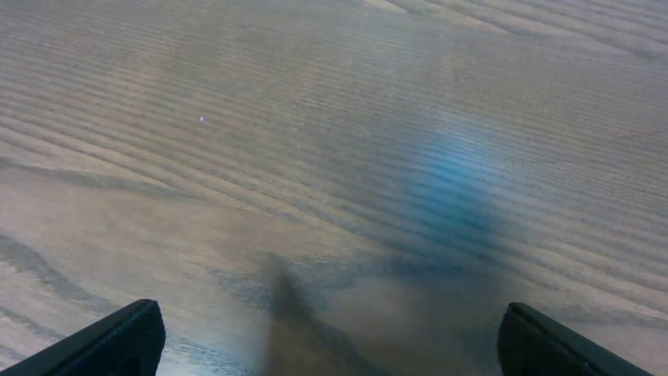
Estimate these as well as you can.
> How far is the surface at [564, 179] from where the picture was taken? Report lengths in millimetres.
Along the camera's viewing axis, the surface at [564, 179] is 208 mm out.
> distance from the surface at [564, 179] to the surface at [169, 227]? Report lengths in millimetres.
The segment joining the surface at [564, 179] and the surface at [169, 227] has a length of 218 mm.
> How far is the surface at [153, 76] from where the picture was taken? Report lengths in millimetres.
The distance from the camera to the surface at [153, 76] is 235 mm.
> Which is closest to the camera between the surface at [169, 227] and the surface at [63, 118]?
Of the surface at [169, 227] and the surface at [63, 118], the camera is closer to the surface at [169, 227].
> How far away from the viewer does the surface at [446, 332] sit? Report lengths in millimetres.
The photo places the surface at [446, 332] at a depth of 169 mm.
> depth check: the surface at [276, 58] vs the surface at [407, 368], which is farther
Between the surface at [276, 58] and the surface at [407, 368], the one lying at greater depth is the surface at [276, 58].
